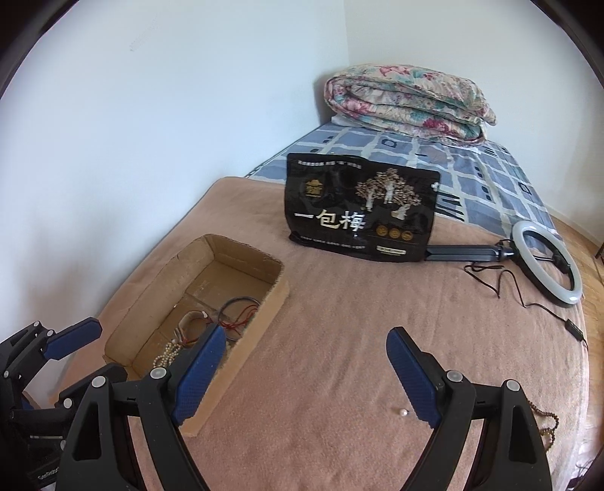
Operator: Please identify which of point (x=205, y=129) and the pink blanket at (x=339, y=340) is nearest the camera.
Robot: The pink blanket at (x=339, y=340).
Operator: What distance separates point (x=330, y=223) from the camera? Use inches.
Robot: 14.0 inches.
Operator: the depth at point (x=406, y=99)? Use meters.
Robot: 0.703 meters.
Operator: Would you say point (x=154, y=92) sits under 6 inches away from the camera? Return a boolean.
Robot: False
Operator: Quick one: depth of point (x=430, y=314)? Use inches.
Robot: 11.4 inches.
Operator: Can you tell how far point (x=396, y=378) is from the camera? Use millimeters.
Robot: 238 millimeters.
